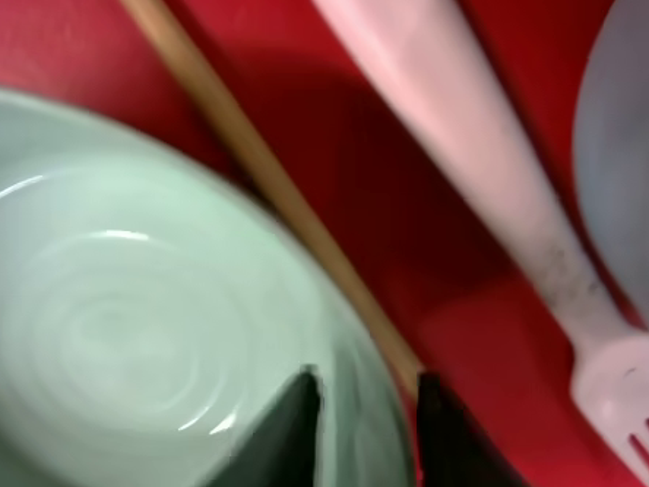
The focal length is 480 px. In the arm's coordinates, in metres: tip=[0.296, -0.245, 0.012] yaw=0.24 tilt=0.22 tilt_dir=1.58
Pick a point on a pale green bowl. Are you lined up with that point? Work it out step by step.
Pale green bowl: pixel (94, 301)
Going straight down, the gripper lands at: (364, 377)
Offset right in the picture ≈ -0.058 m
Offset up in the picture ≈ 0.015 m
Picture right, in the arm's axes = (cos(yaw), sin(yaw)) = (cos(0.24), sin(0.24)) = (0.971, 0.238)
Picture up, in the arm's axes = (-sin(yaw), cos(yaw)) = (-0.238, 0.971)
Move = offset right × picture right + offset up × picture up = -0.058 × (0.971, 0.238) + 0.015 × (-0.238, 0.971) = (-0.060, 0.001) m
Target = tip + move = (0.296, -0.245) + (-0.060, 0.001) = (0.236, -0.244) m
Length of the move = √((-0.060)² + 0.001²) = 0.060 m
Lined up (within 0.02 m)? 0.060 ≥ 0.02, so no
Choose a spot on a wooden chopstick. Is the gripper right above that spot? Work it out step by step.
Wooden chopstick: pixel (268, 185)
Going straight down, the gripper lands at: (364, 377)
Offset right in the picture ≈ -0.020 m
Offset up in the picture ≈ 0.041 m
Picture right, in the arm's axes = (cos(yaw), sin(yaw)) = (cos(0.24), sin(0.24)) = (0.971, 0.238)
Picture up, in the arm's axes = (-sin(yaw), cos(yaw)) = (-0.238, 0.971)
Move = offset right × picture right + offset up × picture up = -0.020 × (0.971, 0.238) + 0.041 × (-0.238, 0.971) = (-0.029, 0.035) m
Target = tip + move = (0.296, -0.245) + (-0.029, 0.035) = (0.267, -0.210) m
Length of the move = √((-0.029)² + 0.035²) = 0.045 m
Lined up (within 0.02 m)? 0.045 ≥ 0.02, so no
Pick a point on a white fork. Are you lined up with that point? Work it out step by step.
White fork: pixel (516, 215)
Going straight down, the gripper lands at: (364, 377)
Offset right in the picture ≈ 0.034 m
Offset up in the picture ≈ 0.034 m
Picture right, in the arm's axes = (cos(yaw), sin(yaw)) = (cos(0.24), sin(0.24)) = (0.971, 0.238)
Picture up, in the arm's axes = (-sin(yaw), cos(yaw)) = (-0.238, 0.971)
Move = offset right × picture right + offset up × picture up = 0.034 × (0.971, 0.238) + 0.034 × (-0.238, 0.971) = (0.025, 0.041) m
Target = tip + move = (0.296, -0.245) + (0.025, 0.041) = (0.321, -0.204) m
Length of the move = √(0.025² + 0.041²) = 0.048 m
Lined up (within 0.02 m)? 0.048 ≥ 0.02, so no
